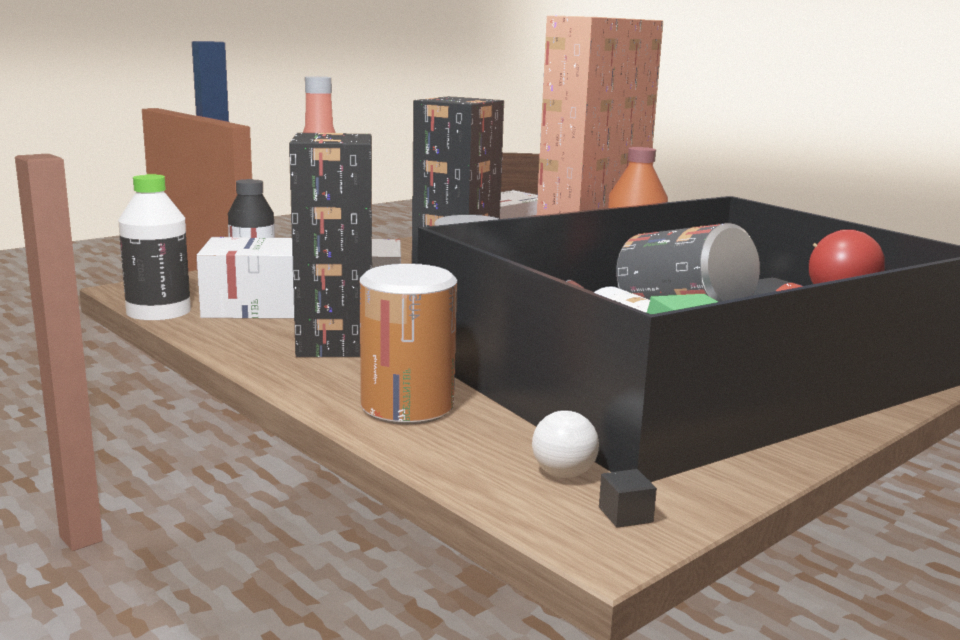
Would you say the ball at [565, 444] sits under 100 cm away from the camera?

Yes

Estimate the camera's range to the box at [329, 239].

~82 cm

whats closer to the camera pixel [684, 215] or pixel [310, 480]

Pixel [684, 215]

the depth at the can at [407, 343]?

~69 cm

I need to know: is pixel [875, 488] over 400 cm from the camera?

No

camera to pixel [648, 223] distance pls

~98 cm

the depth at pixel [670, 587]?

~54 cm

